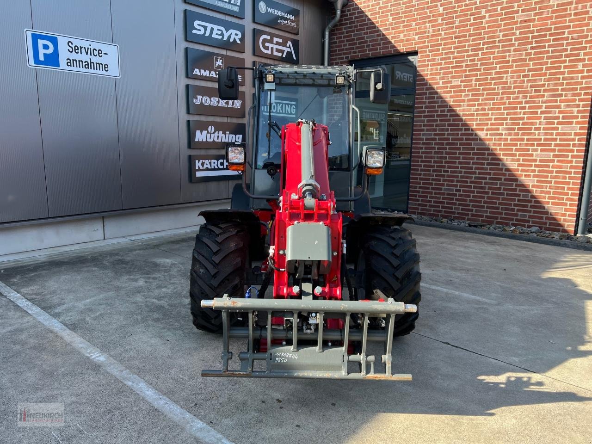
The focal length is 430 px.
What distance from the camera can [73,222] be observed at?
658cm

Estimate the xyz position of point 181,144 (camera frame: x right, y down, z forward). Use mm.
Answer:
(-2050, -1393, 7707)

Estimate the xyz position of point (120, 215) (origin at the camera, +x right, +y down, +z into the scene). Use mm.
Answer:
(-2932, -112, 7160)

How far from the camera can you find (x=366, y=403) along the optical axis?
9.40 feet

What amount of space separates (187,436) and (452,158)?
7.76m

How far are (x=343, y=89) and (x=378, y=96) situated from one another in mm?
477

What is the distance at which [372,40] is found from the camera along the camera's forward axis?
9641 millimetres

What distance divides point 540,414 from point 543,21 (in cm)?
716

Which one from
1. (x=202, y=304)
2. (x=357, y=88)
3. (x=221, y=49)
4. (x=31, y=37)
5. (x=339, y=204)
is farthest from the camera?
(x=357, y=88)

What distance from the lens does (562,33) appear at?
23.8 ft

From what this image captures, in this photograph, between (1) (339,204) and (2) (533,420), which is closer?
(2) (533,420)

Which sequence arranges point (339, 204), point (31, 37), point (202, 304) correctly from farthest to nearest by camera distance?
1. point (31, 37)
2. point (339, 204)
3. point (202, 304)

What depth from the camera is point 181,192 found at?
7812 millimetres

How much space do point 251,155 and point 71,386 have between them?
8.35 feet

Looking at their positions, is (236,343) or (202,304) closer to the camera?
(202,304)

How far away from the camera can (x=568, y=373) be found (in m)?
3.28

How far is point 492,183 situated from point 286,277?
21.9ft

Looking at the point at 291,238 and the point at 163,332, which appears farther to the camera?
the point at 163,332

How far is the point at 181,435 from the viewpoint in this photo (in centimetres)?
249

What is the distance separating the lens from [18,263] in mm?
5691

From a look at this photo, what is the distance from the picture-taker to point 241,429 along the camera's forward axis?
2.57 m

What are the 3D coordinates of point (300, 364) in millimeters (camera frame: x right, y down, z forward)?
(30, 874, 2635)

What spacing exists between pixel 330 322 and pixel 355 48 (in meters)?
8.50
